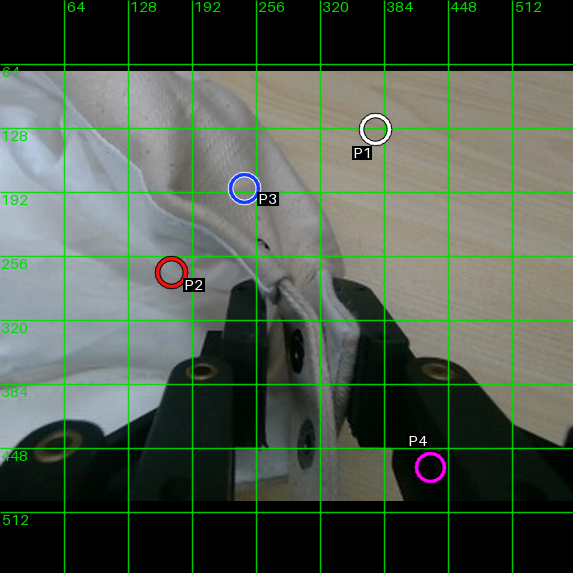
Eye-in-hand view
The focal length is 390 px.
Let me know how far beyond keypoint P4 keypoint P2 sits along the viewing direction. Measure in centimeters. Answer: 8.2 centimetres
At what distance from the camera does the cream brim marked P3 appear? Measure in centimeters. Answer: 11.4 centimetres
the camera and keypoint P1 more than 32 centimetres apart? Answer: no
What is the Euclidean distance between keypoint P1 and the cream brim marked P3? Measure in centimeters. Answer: 10.2 centimetres
